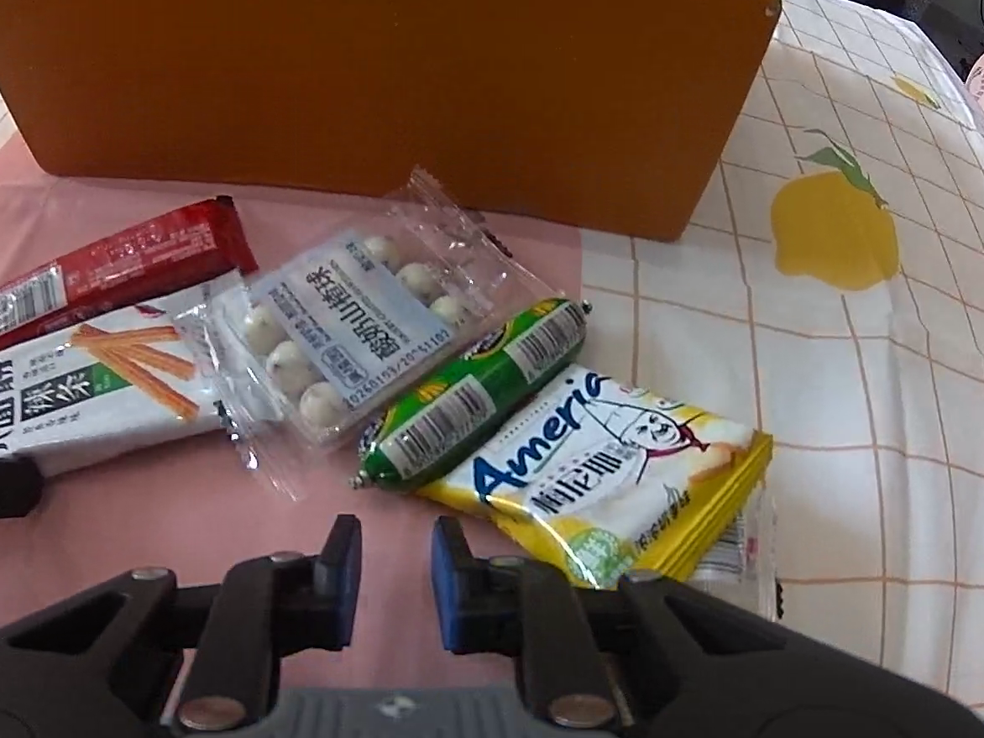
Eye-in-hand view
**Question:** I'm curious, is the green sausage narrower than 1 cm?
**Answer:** no

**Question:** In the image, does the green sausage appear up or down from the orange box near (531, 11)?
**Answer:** down

